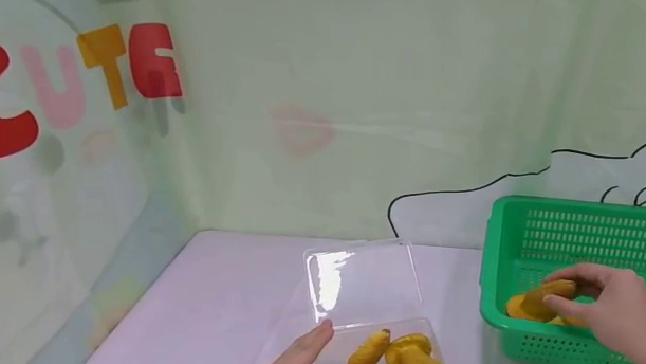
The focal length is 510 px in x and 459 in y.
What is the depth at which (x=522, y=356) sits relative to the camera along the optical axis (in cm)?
50.8

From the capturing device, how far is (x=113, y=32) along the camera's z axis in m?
0.635

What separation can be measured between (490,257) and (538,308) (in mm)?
90

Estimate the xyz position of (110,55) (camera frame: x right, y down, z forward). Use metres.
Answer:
(-0.231, -0.152, 0.628)

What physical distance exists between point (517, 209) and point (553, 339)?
0.221m

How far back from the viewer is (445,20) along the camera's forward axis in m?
0.553

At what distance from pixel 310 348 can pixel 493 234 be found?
0.278 meters

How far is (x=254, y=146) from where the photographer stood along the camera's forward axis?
2.398 feet

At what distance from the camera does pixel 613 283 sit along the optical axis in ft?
1.316

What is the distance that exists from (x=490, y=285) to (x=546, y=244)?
214mm

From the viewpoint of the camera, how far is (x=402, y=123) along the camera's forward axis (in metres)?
0.655

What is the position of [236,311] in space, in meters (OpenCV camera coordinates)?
(-0.110, 0.186, 0.667)

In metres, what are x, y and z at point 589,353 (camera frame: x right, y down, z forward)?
(0.275, 0.196, 0.474)

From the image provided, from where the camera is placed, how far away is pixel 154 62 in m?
0.689

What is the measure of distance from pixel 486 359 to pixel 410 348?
11.3 centimetres

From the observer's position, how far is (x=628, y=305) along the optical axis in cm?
38.3

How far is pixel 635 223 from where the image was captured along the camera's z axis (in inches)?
24.38

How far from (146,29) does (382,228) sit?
411mm
